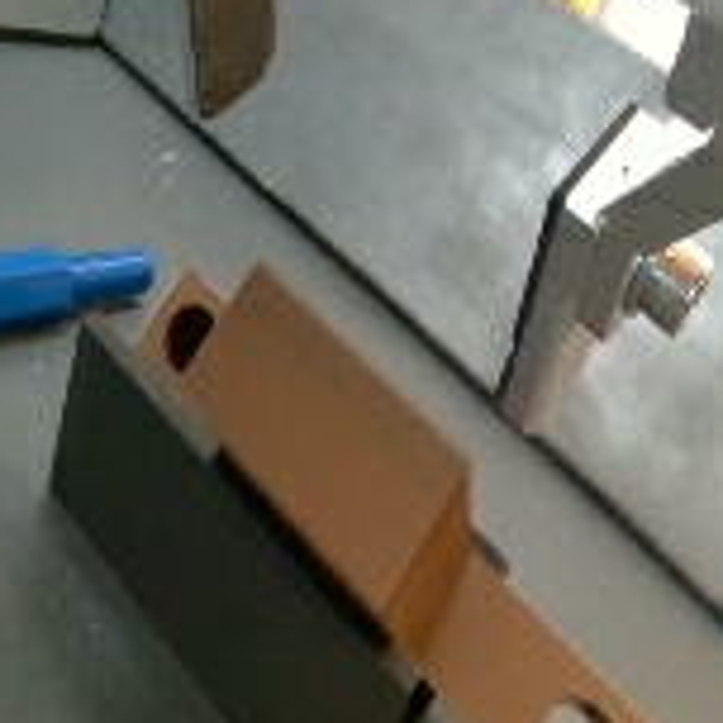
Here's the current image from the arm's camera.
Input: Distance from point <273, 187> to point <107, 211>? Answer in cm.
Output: Just about 12.3 cm.
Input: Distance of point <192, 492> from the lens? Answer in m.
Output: Approximately 0.197 m.
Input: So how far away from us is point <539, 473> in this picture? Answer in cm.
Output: 38.0 cm.
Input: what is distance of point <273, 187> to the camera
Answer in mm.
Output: Roughly 464 mm from the viewpoint.
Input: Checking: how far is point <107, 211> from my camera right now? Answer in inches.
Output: Approximately 14.5 in.
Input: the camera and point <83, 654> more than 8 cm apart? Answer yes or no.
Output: yes
